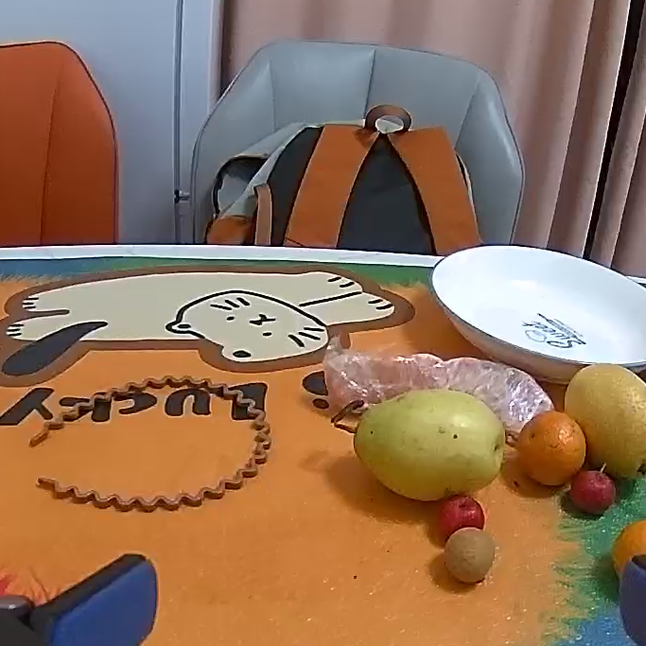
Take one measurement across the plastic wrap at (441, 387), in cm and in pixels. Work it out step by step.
Physical span ≈ 14.8 cm
Opposite edges: (324, 371), (551, 402)
Apparent span = √((551 − 324)² + (402 − 371)²) = 229 px
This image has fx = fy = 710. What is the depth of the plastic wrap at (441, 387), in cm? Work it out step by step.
Depth = focal length × physical span / apparent span = 710 × 14.8 / 229 = 45.9 cm
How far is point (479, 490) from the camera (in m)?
0.375
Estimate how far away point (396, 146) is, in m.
0.921
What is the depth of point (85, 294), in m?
0.551
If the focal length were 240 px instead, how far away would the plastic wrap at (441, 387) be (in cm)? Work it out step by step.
Depth = focal length × physical span / apparent span = 240 × 14.8 / 229 = 15.5 cm
